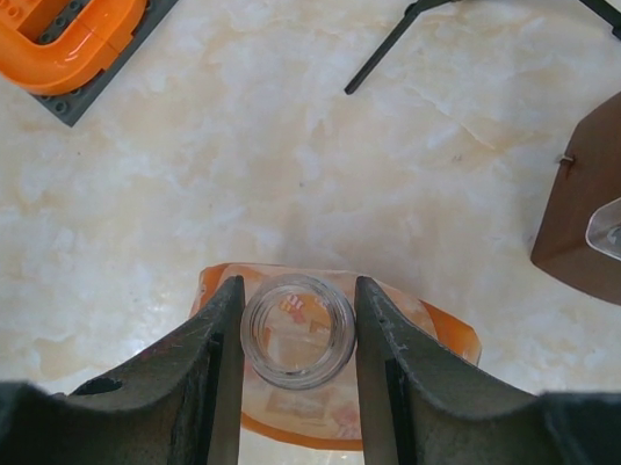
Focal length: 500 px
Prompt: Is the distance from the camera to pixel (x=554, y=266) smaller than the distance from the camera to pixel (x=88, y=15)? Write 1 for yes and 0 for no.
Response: 1

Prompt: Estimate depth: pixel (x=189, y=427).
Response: approx. 69 mm

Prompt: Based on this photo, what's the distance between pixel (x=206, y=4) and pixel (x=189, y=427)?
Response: approx. 359 mm

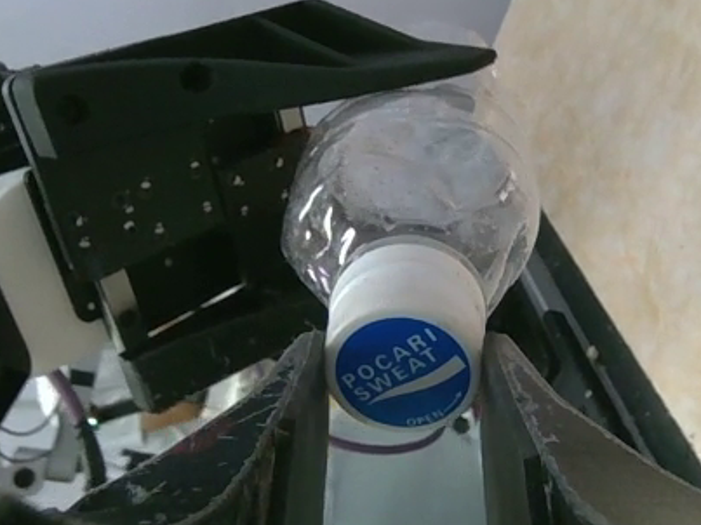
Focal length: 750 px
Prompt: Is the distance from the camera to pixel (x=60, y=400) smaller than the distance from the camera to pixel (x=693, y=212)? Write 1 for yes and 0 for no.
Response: 0

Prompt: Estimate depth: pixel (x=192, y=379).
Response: approx. 235 mm

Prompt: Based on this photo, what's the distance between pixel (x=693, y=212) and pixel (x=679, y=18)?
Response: approx. 127 mm

